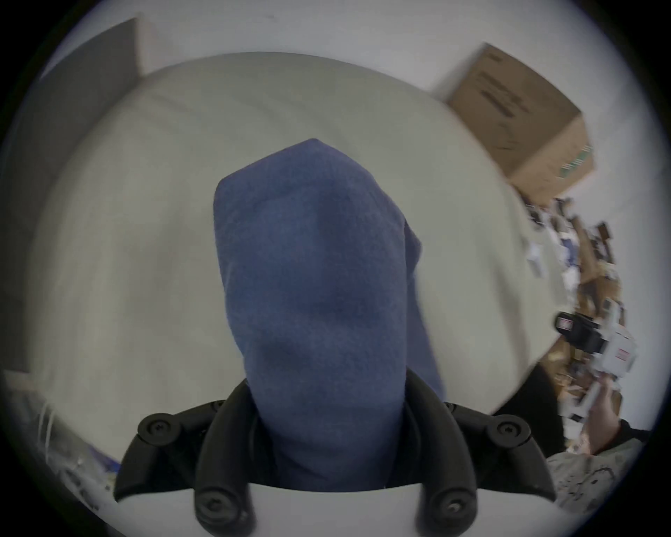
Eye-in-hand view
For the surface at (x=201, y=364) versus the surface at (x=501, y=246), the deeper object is the surface at (x=501, y=246).
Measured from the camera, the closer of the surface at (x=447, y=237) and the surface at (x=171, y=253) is the surface at (x=171, y=253).
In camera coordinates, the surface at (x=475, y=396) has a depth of 0.199 metres.
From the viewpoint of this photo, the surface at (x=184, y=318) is 0.156 metres away.
